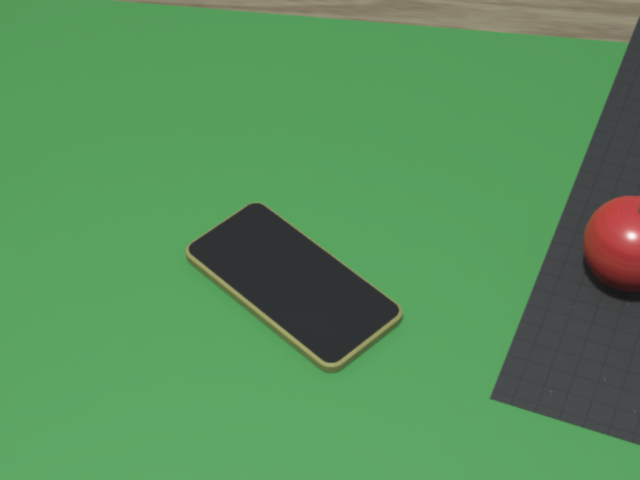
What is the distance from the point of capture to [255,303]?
90.2 centimetres

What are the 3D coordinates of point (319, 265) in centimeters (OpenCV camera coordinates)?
(0.0, 1.7, 92.5)

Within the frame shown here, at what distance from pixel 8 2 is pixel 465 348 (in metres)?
0.516

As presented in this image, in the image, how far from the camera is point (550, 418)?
2.778 ft

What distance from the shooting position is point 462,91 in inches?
41.75

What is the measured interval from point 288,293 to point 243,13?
1.044 ft

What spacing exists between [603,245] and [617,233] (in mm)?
12

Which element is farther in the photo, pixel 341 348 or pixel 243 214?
pixel 243 214

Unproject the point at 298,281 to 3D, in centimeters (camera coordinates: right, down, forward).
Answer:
(-1.4, 2.8, 91.5)

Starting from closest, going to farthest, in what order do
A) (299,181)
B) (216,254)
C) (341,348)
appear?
1. (341,348)
2. (216,254)
3. (299,181)

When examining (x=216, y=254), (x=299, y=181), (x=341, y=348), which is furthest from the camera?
(x=299, y=181)

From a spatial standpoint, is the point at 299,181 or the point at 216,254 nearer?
the point at 216,254

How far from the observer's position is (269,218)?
0.956m

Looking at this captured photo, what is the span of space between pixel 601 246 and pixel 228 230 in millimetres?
255

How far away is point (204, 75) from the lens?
107.6 cm

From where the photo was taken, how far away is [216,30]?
111.5 cm

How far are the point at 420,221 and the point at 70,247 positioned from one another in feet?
0.807

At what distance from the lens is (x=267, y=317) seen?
89.4 cm

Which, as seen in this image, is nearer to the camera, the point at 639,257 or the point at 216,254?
the point at 639,257

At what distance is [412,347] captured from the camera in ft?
2.908

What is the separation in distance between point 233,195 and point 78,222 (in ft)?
0.367

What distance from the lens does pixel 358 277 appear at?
3.010 feet

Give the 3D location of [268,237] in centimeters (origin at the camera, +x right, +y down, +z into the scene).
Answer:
(-3.6, -0.2, 94.4)
